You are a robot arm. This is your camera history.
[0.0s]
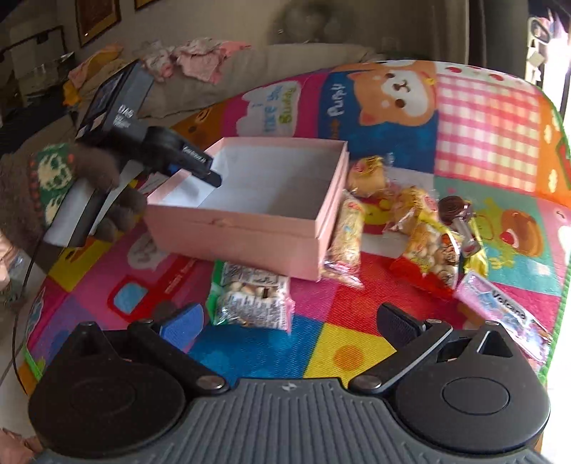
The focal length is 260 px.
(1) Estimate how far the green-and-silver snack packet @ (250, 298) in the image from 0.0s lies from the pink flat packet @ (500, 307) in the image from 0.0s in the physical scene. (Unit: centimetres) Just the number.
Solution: 23
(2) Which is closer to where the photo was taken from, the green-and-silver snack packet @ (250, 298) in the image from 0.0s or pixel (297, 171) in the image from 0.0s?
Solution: green-and-silver snack packet @ (250, 298) in the image from 0.0s
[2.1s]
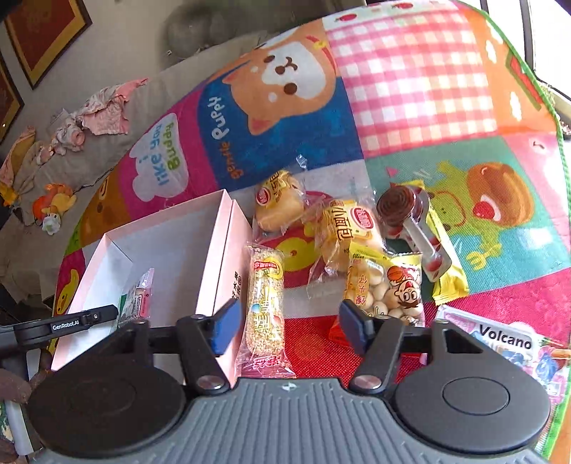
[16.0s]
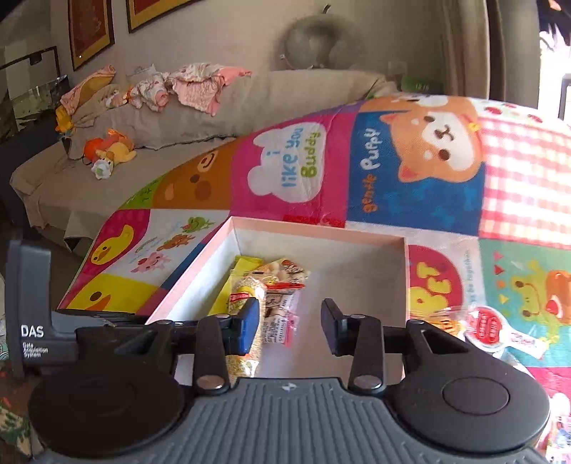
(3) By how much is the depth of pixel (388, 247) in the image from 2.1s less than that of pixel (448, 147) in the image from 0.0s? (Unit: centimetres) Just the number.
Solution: 11
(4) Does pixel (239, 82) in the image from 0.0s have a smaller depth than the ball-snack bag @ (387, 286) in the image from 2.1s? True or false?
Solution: false
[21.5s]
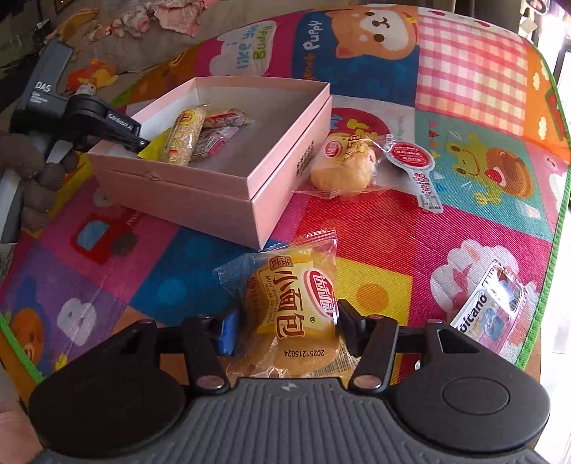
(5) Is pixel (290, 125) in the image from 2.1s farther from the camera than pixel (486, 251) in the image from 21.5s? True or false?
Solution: true
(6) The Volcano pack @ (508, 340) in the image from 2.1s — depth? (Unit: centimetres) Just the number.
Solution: 12
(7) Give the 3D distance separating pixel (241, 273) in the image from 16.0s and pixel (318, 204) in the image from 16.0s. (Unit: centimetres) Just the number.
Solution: 17
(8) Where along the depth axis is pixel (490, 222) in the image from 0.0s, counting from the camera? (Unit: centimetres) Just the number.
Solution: 29
